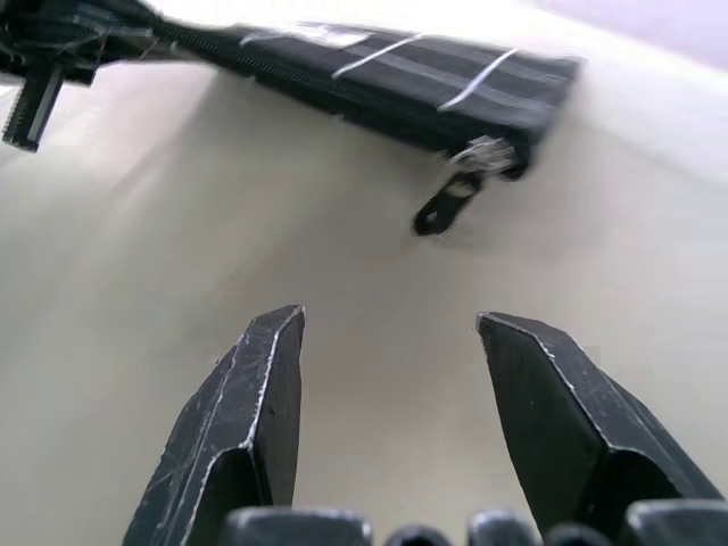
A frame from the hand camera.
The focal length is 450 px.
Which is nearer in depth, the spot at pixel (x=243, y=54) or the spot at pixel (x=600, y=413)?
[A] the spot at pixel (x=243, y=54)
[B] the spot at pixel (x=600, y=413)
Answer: B
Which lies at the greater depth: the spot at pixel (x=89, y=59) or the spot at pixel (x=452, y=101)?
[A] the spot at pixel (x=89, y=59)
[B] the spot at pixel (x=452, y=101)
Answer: A
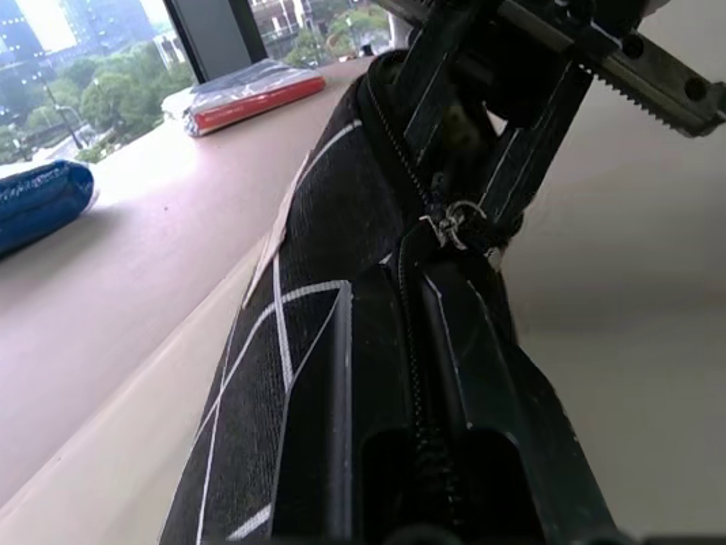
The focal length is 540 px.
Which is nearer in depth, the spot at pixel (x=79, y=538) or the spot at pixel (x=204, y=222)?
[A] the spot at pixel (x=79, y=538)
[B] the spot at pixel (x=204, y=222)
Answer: A
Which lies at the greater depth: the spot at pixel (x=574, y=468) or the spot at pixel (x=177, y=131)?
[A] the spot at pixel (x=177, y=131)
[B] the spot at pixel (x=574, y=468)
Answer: A
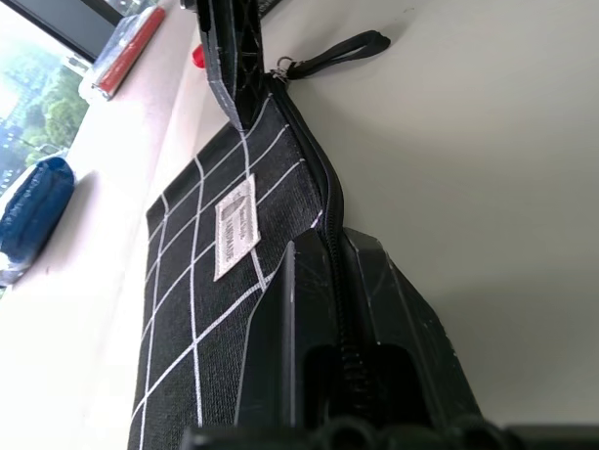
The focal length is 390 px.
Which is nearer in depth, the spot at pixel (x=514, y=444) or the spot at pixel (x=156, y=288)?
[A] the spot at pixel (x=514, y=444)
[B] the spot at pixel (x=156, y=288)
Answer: A
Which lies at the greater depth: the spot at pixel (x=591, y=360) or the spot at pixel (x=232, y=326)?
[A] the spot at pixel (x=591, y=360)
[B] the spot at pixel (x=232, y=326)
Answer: B
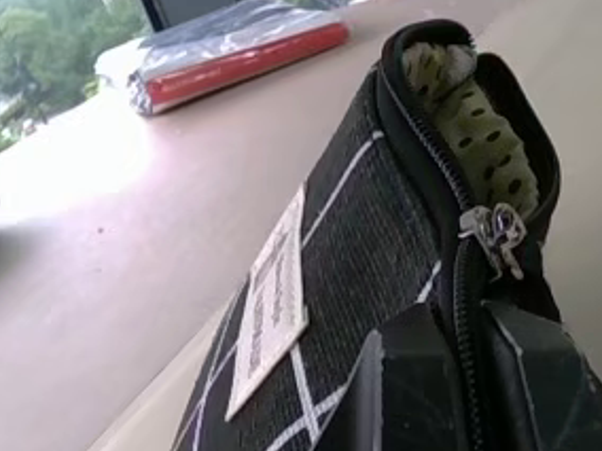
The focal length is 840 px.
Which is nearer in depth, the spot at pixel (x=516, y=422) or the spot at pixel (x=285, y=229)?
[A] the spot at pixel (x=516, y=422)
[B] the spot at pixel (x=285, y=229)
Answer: A
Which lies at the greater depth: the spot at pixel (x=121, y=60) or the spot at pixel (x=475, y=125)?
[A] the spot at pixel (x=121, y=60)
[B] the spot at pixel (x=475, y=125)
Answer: A
